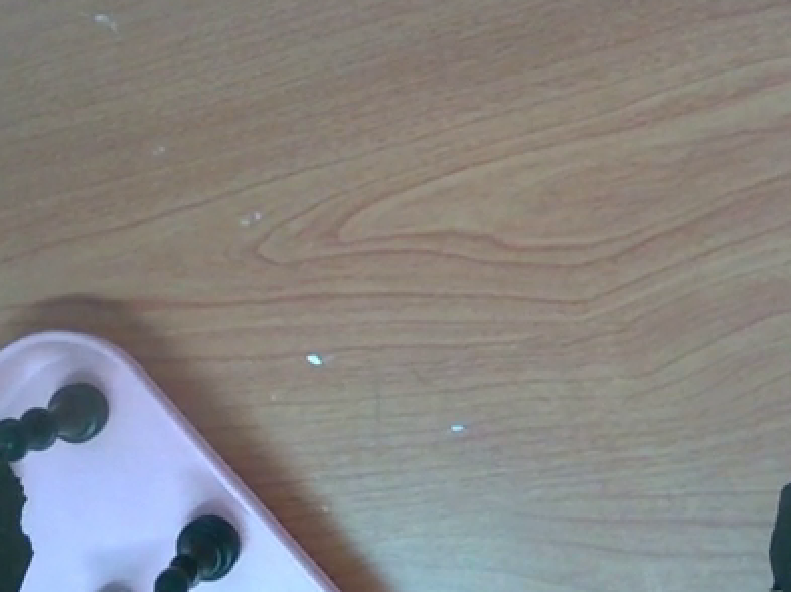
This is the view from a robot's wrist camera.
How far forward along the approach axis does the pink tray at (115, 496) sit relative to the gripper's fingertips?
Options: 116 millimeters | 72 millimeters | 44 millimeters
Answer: 116 millimeters
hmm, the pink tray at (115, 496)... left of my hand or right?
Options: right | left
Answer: left
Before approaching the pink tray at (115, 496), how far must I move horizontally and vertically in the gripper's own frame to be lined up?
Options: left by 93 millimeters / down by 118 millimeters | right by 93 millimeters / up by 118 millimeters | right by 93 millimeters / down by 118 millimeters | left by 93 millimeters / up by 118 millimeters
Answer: left by 93 millimeters / down by 118 millimeters
